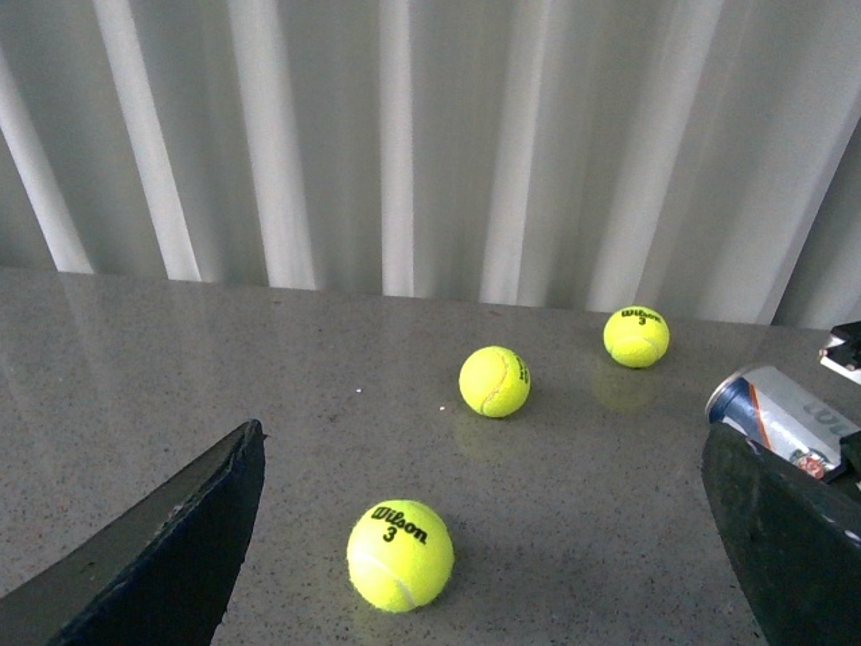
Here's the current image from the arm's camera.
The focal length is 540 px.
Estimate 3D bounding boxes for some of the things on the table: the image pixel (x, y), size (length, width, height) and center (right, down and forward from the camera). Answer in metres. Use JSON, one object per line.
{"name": "yellow tennis ball", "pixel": [401, 555], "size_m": [0.058, 0.056, 0.058], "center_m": [-0.019, 0.156, 0.341]}

